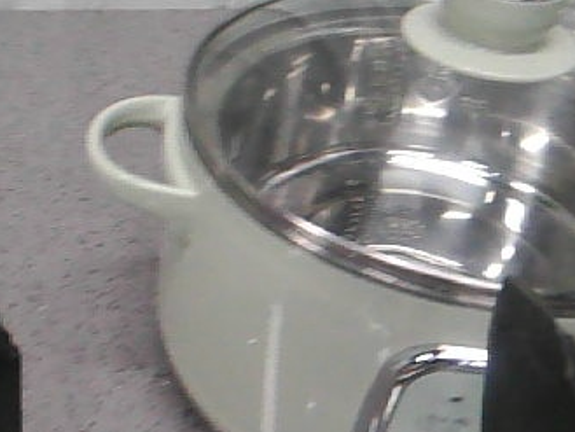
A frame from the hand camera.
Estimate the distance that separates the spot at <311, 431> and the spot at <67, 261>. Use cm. 20.1 cm
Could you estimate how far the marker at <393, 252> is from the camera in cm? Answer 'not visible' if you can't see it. not visible
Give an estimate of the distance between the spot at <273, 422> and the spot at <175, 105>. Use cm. 13.7 cm
